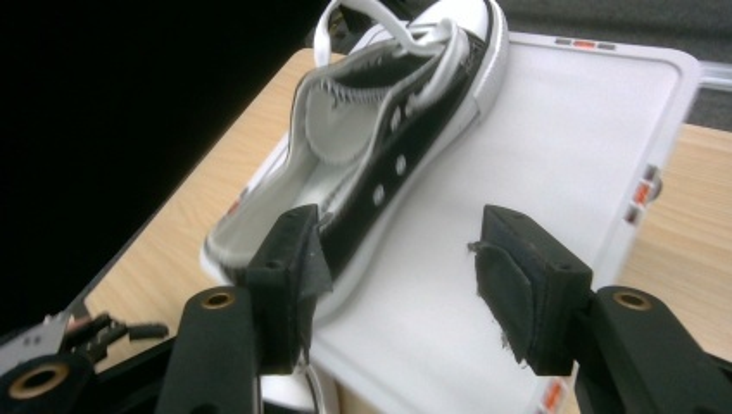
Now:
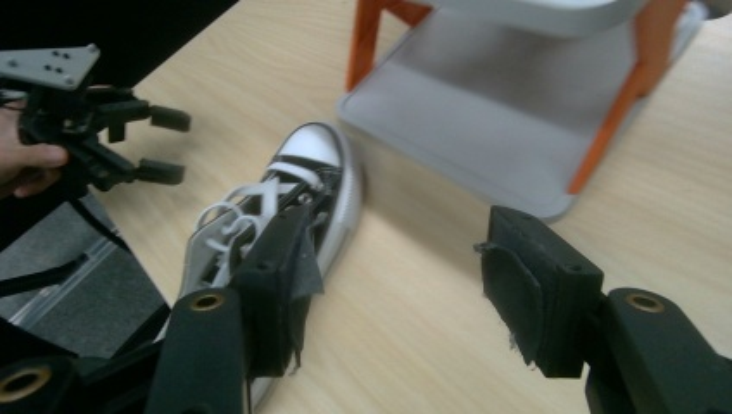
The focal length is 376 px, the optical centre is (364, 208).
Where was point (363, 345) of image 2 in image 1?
out of view
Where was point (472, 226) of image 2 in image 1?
out of view
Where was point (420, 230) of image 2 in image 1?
out of view
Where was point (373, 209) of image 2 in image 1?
out of view
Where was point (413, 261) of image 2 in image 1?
out of view
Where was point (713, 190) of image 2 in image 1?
out of view
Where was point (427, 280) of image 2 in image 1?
out of view
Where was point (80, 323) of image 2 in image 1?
out of view
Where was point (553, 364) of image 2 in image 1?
on the gripper
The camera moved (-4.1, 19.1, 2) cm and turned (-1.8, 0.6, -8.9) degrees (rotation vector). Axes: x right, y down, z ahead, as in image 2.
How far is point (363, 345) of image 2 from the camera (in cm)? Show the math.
Match in image 1: out of view, so can't triangulate
Estimated depth ≈ 27.2 cm
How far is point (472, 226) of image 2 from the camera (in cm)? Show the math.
Match in image 1: out of view, so can't triangulate
Estimated depth ≈ 29.2 cm
